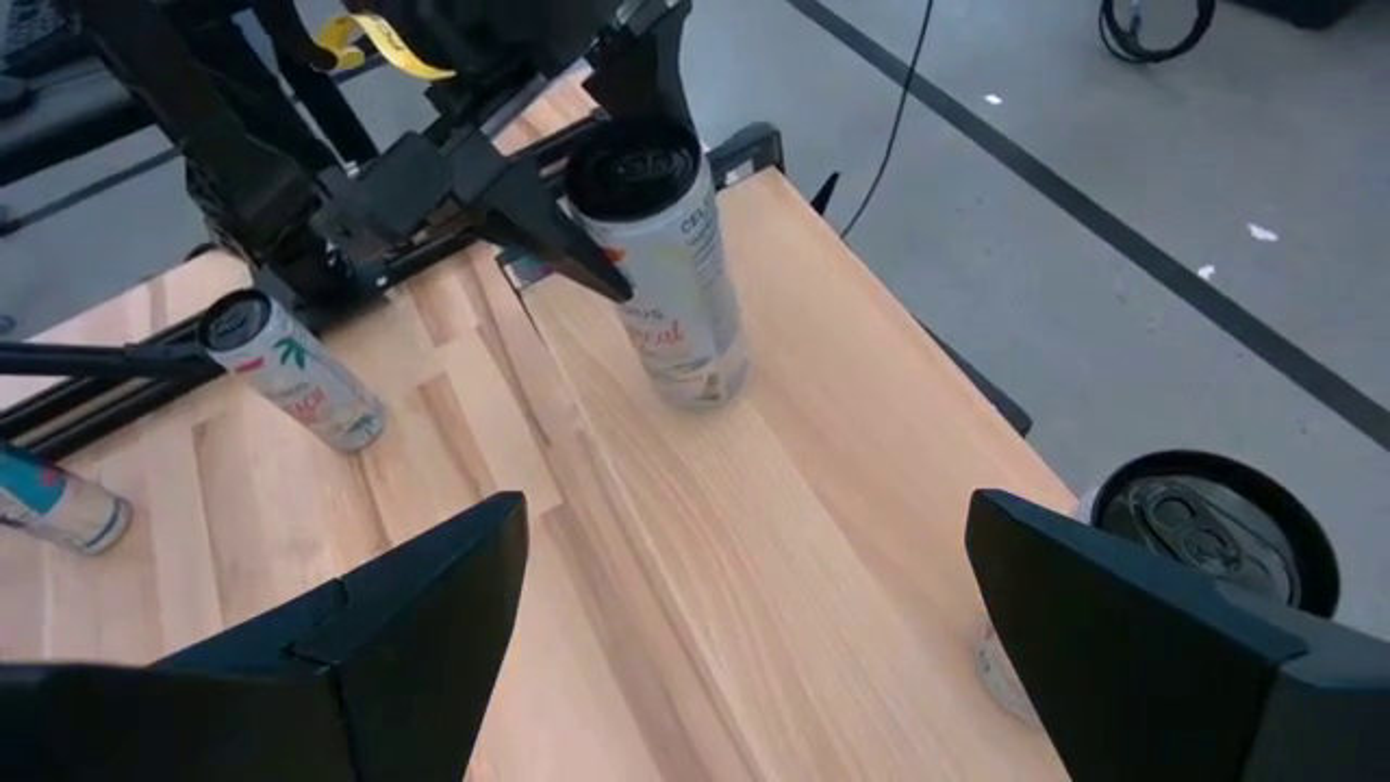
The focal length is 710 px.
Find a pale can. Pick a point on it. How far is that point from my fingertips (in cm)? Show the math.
Where the fingertips would meet: at (756, 516), depth ≈ 10.9 cm
Pale can: at (55, 507), depth ≈ 54.2 cm
Ahead = object depth - fingertip depth = 54.2 - 10.9 = 43.3 cm
Right of the fingertips ≈ -49.8 cm
Down from the fingertips ≈ 6.7 cm
Total distance = √(ahead² + right² + down²) = √(43.3² + (-49.8)² + 6.7²) = 66.3 cm
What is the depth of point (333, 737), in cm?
6.0
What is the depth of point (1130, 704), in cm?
7.4
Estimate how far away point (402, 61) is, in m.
0.24
